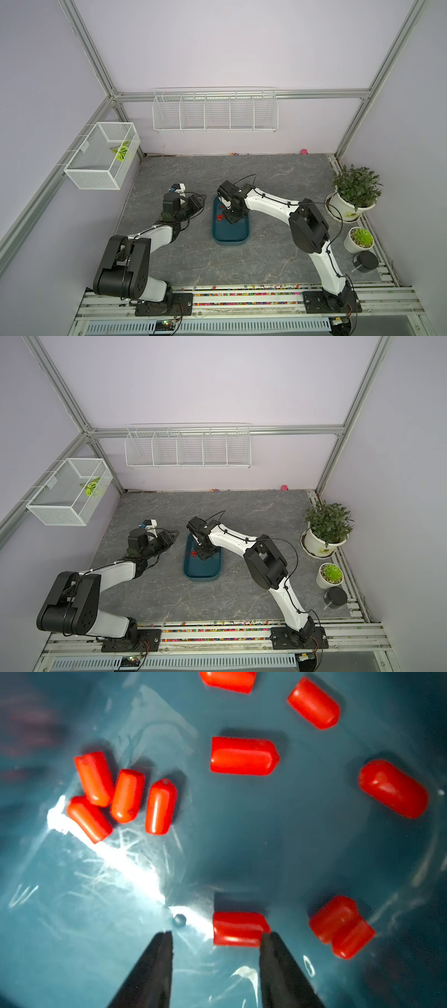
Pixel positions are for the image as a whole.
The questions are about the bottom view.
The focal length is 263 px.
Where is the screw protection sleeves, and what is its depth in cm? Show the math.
Position in the image: (244, 756)
Edge pixels: (211, 755), (279, 758)
Apparent size = √((279 − 211)² + (758 − 755)²) = 68 px
True size ≈ 2.4 cm
Depth = focal length × true size / apparent size = 263 × 2.4 / 68 = 9.3 cm
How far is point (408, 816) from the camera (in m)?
0.098
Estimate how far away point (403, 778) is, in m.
0.093
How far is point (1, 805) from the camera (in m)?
0.088
